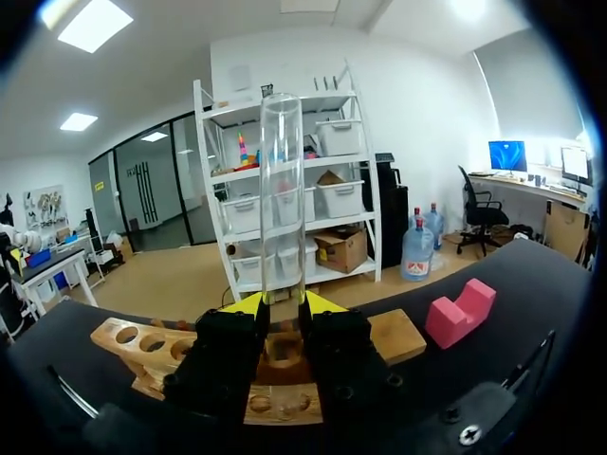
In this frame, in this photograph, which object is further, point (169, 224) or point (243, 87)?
point (169, 224)

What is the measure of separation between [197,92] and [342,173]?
4.579 ft

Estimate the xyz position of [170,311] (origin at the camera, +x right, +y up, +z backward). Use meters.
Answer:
(-1.088, -0.819, -1.441)

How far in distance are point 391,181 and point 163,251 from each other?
3.623 metres

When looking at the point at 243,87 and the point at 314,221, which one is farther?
the point at 243,87

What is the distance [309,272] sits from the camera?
1.432 meters

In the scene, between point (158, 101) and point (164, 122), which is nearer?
point (158, 101)

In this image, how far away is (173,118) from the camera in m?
2.615

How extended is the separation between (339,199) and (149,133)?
3520 millimetres

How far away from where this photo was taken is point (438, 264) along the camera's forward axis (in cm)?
140.0

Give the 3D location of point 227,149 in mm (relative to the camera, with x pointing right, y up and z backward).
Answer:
(-568, 642, -1655)

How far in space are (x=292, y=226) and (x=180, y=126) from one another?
3.587 m

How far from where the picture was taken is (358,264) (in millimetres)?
1475

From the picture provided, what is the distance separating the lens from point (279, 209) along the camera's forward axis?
101mm

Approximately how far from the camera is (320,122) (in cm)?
119.4

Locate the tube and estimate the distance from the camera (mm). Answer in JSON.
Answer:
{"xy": [282, 190], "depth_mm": 101}

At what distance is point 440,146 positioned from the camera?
166.1cm

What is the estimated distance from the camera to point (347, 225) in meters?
1.588
